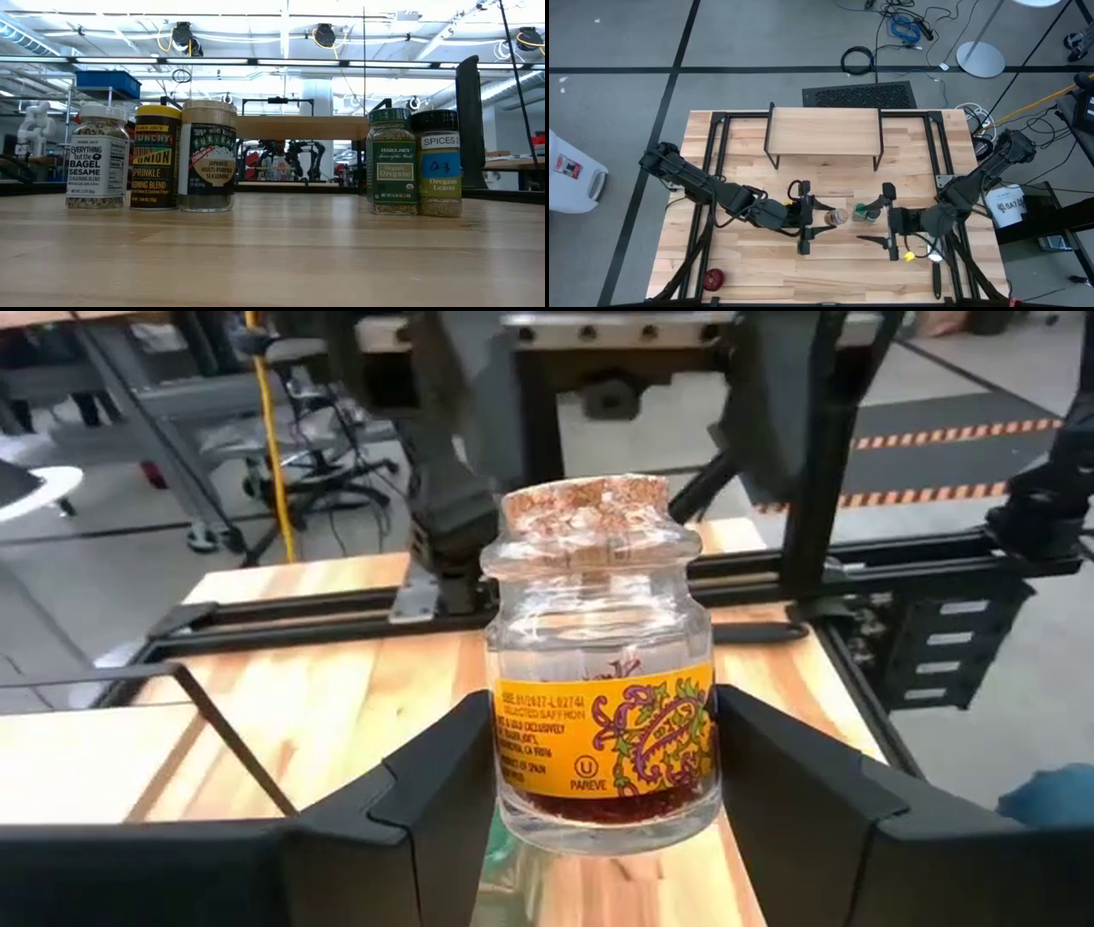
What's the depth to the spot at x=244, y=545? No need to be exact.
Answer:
approx. 2.5 m
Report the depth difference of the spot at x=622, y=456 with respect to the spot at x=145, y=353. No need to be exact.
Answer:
approx. 0.8 m
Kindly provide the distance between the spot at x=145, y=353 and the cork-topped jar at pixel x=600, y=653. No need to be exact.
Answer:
approx. 2.7 m
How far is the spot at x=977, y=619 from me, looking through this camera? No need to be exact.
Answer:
approx. 0.6 m
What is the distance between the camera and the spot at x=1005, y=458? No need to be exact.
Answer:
approx. 2.3 m
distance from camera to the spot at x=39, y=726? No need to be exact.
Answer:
approx. 0.4 m
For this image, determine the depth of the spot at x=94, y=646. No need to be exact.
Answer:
approx. 2.1 m
